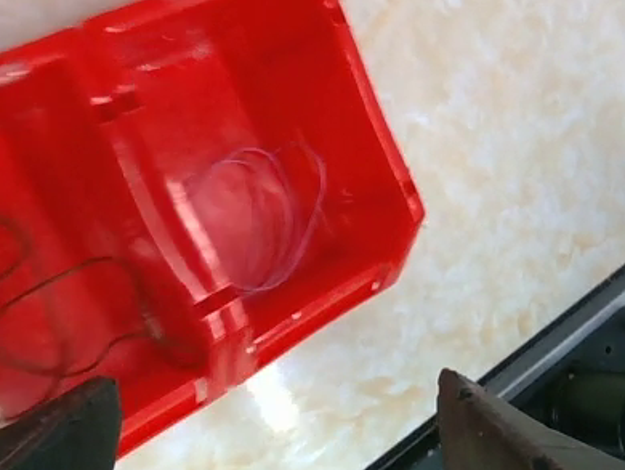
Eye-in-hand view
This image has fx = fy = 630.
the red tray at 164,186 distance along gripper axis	5 inches
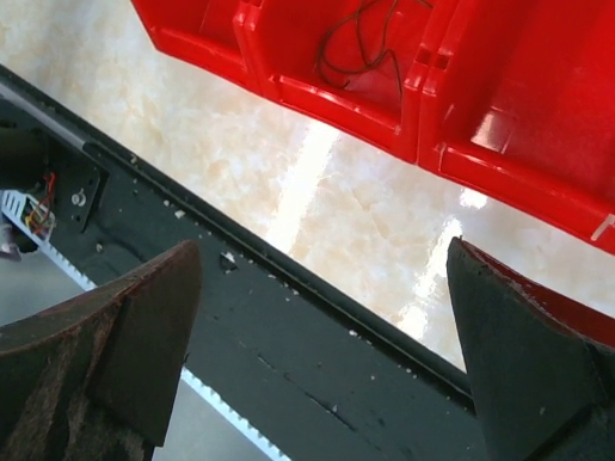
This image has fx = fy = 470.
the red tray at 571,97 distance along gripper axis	5 inches
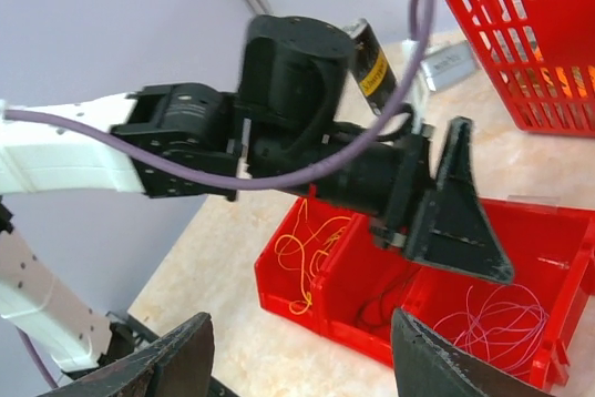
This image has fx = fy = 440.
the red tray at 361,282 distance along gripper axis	9 inches
